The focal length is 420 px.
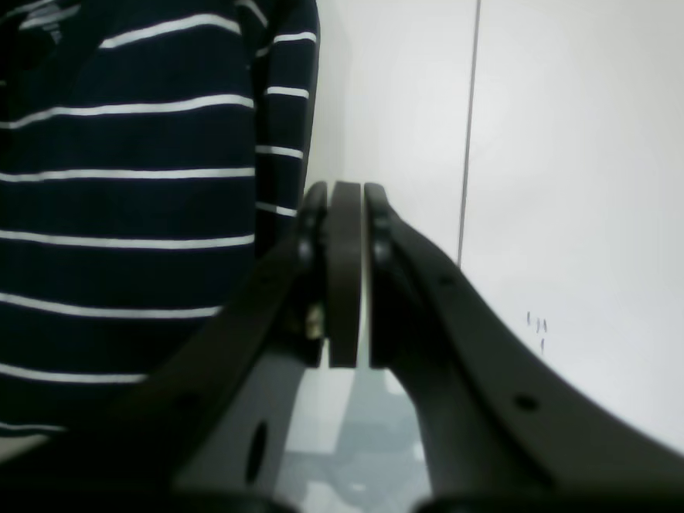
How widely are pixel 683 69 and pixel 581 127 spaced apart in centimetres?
4.3

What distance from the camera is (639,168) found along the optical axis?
16.6 cm

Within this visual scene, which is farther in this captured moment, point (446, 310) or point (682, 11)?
point (682, 11)

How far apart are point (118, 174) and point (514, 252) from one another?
0.17 meters

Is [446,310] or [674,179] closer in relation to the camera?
[446,310]

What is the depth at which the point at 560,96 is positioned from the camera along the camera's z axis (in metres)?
0.17

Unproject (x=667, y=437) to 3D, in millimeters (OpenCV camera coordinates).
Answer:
(132, 74, 168)

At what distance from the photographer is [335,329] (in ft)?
0.31

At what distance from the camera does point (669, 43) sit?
162 millimetres

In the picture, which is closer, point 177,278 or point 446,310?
point 446,310

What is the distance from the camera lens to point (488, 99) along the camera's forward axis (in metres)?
0.18

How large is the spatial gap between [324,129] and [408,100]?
0.133ft

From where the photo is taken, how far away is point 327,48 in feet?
0.65

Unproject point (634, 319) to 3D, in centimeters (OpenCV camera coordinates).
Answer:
(12.0, 2.6, 16.9)

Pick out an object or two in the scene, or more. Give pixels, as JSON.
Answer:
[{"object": "t-shirt", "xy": [90, 204]}]

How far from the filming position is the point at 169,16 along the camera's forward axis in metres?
0.19

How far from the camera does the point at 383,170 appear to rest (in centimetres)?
19.2

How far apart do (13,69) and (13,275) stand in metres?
0.11
